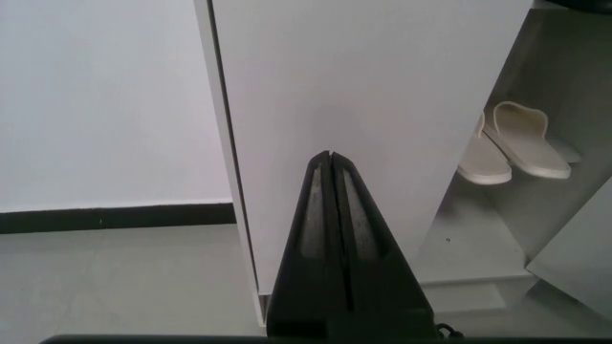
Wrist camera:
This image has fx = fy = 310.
Depth estimate for pixel (76, 185), please. [millimetres] Just the number.
638
When you look at this photo, can you tell me which of the two, pixel (611, 178) or pixel (286, 16), is positioned farther away from the camera that took it?
pixel (611, 178)
So is pixel (135, 42) further from the camera than 200 mm, would you say? Yes or no?
Yes.
